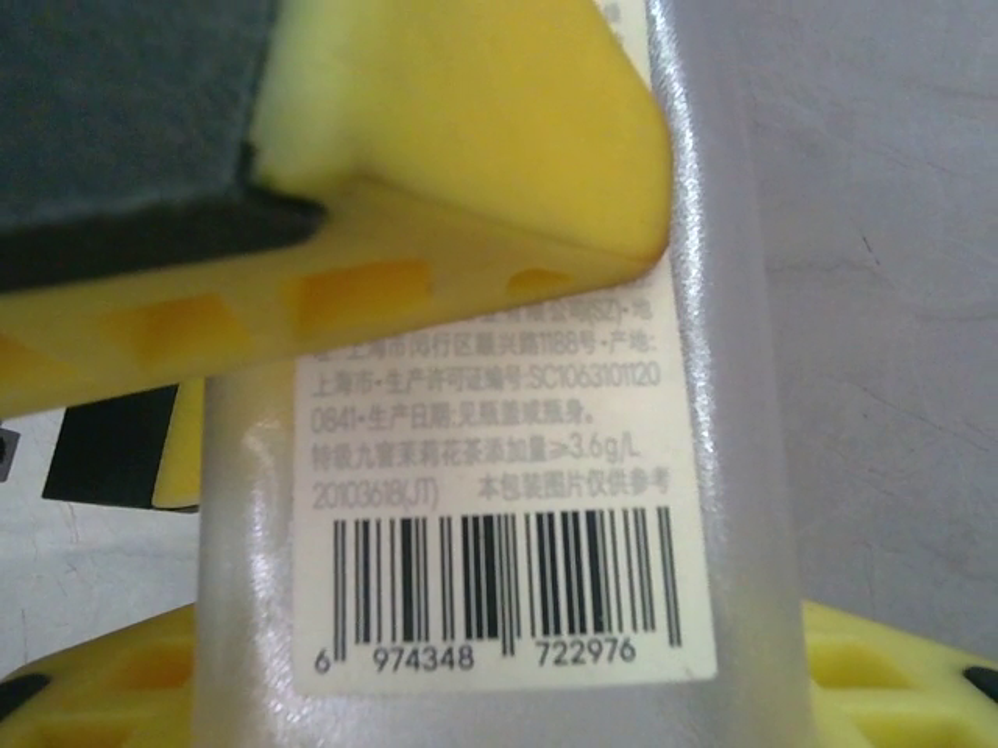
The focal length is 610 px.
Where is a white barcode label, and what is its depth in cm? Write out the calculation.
Location: (501, 533)
Edges: (296, 511), (694, 469)
Apparent span = √((694 - 296)² + (511 - 469)²) = 400 px
Real span ≈ 3.7 cm
Depth = focal length × real span / apparent span = 610 × 3.7 / 400 = 5.6 cm
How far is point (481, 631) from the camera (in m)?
0.054
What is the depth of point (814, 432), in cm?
25.9
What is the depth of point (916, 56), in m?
0.329
